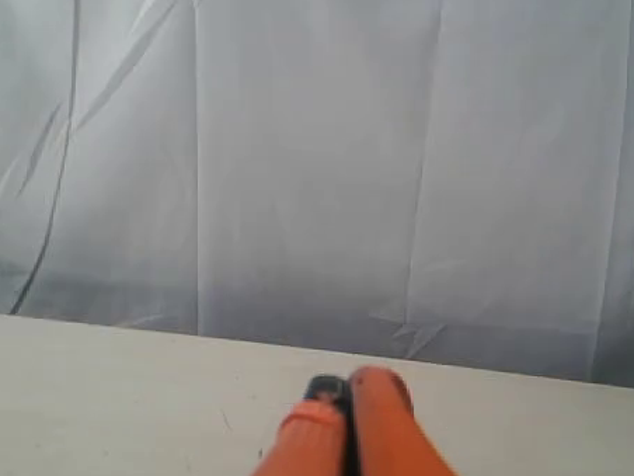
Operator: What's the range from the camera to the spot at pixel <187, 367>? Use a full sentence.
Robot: The camera is separated from the spot at pixel <187, 367> by 27.9 inches.
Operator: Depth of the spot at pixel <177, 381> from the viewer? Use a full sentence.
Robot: The distance between the camera and the spot at pixel <177, 381> comes out to 26.9 inches.
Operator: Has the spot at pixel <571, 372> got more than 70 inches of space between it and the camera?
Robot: No
